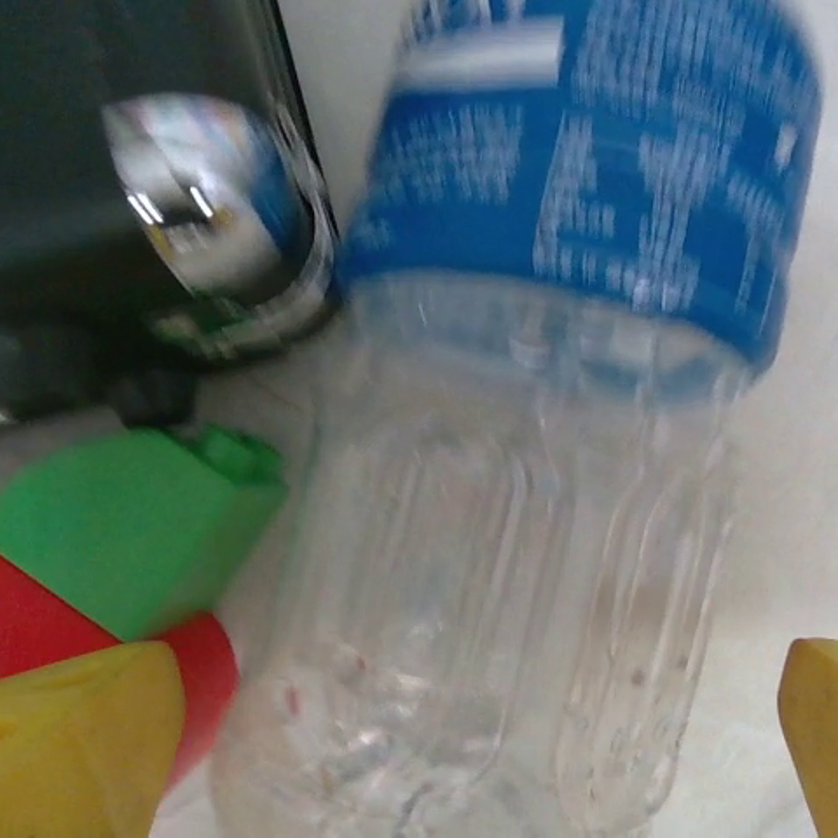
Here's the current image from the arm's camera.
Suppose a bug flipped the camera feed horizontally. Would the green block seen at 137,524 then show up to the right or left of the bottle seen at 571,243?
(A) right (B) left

A

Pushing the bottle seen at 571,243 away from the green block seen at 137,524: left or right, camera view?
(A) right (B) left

A

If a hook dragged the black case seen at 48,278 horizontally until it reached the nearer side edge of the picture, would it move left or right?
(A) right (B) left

B

